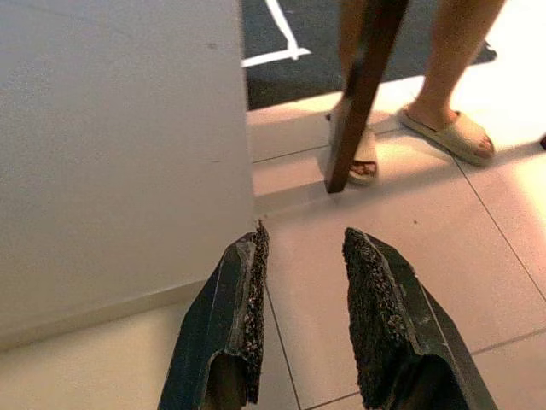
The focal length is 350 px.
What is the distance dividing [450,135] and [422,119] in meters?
0.08

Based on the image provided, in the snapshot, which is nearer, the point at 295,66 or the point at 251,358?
the point at 251,358

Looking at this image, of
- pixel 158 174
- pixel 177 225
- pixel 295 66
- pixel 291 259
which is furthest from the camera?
pixel 295 66

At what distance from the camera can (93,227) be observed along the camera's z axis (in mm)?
427

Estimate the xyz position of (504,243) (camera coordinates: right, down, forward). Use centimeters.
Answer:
(54.8, 10.0, 81.3)

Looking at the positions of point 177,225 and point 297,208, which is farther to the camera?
point 297,208

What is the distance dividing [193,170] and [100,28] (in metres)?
0.18

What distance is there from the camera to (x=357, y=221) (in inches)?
33.22

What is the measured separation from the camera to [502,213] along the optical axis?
848 millimetres

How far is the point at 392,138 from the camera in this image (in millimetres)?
957

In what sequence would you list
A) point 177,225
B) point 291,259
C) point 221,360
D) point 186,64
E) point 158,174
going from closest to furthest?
point 221,360, point 186,64, point 158,174, point 177,225, point 291,259

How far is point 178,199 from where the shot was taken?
42.5cm

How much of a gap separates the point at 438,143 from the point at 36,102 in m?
0.93

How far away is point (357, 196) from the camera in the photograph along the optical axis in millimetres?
874

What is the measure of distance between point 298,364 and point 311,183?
42.7 cm

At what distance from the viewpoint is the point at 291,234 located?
2.720 feet

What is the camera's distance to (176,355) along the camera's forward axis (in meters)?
0.07

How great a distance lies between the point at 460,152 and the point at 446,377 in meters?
0.98

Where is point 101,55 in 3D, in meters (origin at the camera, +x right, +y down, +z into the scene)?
(-0.126, -0.107, 0.252)

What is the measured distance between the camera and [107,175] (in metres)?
0.36

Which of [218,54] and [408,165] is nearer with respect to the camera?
[218,54]

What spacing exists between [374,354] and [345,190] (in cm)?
82.2

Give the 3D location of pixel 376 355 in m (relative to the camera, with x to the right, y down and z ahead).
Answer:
(0.023, 0.035, 0.077)
